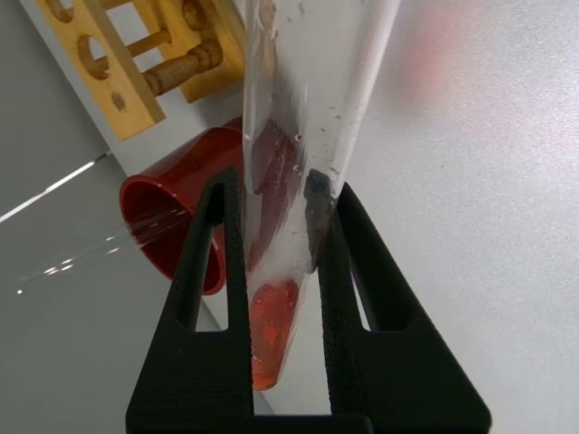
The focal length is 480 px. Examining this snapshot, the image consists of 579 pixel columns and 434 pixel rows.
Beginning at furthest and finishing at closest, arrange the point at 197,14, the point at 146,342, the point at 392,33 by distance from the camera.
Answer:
the point at 146,342 → the point at 197,14 → the point at 392,33

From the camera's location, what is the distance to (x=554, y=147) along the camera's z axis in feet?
0.715

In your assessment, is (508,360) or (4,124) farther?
(4,124)

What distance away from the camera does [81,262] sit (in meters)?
0.415

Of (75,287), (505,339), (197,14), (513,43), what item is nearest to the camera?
(513,43)

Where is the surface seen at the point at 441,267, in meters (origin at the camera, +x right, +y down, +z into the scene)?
(0.088, 0.029, 0.292)

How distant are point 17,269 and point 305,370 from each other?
0.273 m

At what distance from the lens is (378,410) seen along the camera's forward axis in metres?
0.070

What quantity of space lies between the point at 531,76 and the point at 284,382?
15.26 inches

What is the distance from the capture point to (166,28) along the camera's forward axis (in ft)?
0.927

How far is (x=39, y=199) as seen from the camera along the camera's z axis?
392mm

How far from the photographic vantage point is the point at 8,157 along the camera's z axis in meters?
0.376

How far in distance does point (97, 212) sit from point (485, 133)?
0.334 metres

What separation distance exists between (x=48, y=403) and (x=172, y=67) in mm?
311

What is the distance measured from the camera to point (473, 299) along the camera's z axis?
0.964ft

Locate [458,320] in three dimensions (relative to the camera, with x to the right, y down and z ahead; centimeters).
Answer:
(10.3, 6.3, 31.0)

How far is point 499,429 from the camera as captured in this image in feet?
1.147

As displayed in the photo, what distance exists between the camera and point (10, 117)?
379 mm

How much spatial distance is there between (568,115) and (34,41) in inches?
15.82

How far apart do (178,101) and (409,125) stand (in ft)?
0.556

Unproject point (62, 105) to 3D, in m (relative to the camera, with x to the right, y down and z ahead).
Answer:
(-0.205, -0.101, 0.410)

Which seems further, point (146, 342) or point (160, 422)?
point (146, 342)
